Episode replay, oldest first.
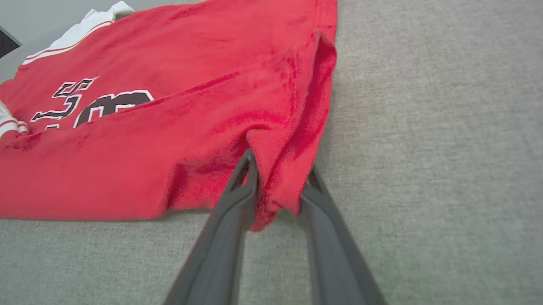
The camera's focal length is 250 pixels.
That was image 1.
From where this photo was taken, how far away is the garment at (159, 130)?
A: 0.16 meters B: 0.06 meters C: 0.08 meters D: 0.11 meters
A
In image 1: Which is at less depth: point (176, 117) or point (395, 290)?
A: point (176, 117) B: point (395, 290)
B
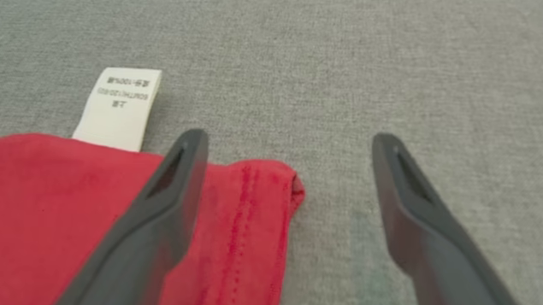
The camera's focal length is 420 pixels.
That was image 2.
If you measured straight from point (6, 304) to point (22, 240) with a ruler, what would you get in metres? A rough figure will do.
0.02 meters
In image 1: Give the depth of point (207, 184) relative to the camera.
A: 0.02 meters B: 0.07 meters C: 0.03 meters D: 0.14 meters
D
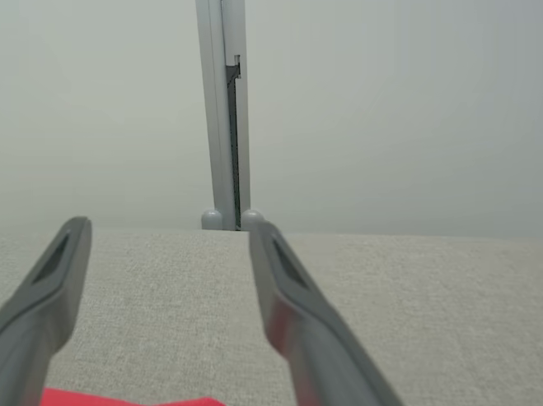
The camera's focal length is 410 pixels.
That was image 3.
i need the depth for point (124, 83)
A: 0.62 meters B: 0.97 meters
A
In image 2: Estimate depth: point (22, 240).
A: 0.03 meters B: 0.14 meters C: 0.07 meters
B
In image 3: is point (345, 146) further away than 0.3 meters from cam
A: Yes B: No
A
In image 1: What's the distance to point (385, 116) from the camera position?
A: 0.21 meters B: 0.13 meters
B
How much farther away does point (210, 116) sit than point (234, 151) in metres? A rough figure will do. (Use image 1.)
0.02 meters
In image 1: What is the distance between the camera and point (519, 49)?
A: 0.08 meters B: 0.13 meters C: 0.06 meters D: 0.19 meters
B
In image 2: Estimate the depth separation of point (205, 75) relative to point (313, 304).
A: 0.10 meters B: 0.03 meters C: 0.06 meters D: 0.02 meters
C
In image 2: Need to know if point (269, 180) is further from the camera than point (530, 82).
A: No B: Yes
A
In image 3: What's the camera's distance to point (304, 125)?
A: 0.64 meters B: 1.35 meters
A
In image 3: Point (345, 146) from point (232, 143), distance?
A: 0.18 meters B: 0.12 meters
A
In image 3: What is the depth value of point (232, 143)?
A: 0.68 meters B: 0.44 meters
A
